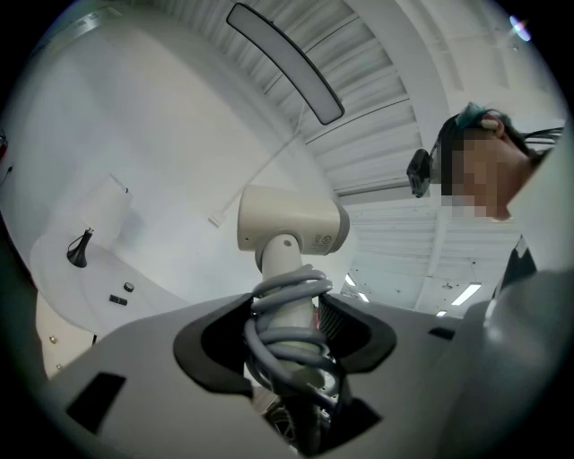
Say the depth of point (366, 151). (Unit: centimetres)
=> 122.3 centimetres
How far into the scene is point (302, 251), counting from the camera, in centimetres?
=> 12.7 centimetres
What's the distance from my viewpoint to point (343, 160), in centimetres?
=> 145.9 centimetres
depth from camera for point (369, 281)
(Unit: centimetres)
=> 319.5 centimetres
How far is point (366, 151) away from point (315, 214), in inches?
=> 63.2 inches
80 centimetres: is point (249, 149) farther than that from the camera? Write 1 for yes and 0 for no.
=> 1
